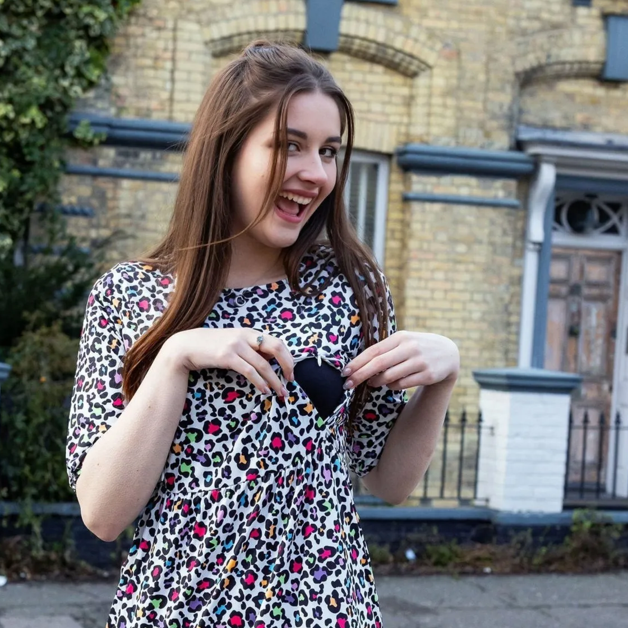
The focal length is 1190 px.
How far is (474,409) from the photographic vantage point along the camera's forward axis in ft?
34.9

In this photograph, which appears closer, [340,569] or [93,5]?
[340,569]

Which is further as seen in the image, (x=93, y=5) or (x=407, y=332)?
(x=93, y=5)

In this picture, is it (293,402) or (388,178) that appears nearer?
(293,402)

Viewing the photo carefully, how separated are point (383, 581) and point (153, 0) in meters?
5.02

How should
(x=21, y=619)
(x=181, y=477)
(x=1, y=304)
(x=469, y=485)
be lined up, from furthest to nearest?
(x=469, y=485) > (x=1, y=304) > (x=21, y=619) > (x=181, y=477)

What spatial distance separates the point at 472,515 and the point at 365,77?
3.98 m

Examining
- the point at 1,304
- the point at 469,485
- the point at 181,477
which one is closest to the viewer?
the point at 181,477

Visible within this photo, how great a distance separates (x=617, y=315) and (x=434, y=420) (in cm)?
985

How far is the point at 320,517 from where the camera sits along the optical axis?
201 cm

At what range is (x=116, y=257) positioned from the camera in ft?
32.4

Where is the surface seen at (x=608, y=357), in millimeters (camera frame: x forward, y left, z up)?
(11624, -2874, -425)

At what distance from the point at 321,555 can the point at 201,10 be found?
8507mm

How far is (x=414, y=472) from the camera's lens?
222 centimetres

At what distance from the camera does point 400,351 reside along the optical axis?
77.7 inches

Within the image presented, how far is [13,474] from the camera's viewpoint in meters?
7.80

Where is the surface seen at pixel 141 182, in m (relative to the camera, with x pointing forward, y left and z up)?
(9.84, 1.43, 1.09)

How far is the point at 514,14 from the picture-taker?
10764 millimetres

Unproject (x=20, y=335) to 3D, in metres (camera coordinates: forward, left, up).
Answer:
(8.75, 2.16, -0.15)

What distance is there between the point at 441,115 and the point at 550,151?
1028 mm

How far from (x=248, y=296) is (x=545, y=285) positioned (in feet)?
30.2

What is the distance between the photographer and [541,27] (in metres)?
10.8

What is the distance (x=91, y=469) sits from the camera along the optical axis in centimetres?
192
